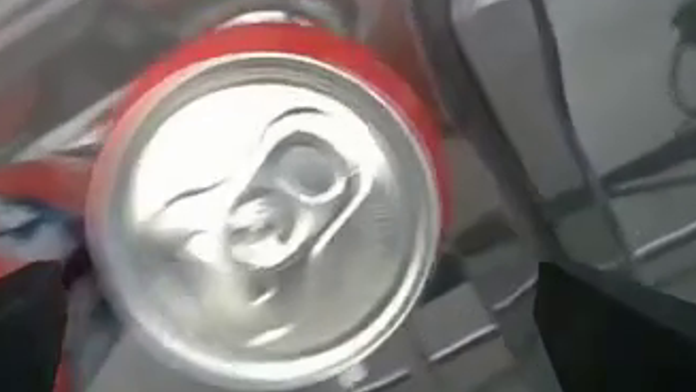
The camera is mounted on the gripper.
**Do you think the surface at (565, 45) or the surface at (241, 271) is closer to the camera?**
The surface at (241, 271)

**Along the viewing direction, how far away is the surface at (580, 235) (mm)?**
244 mm

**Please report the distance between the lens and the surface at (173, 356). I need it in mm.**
109 mm

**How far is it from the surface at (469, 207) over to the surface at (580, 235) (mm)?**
38 mm

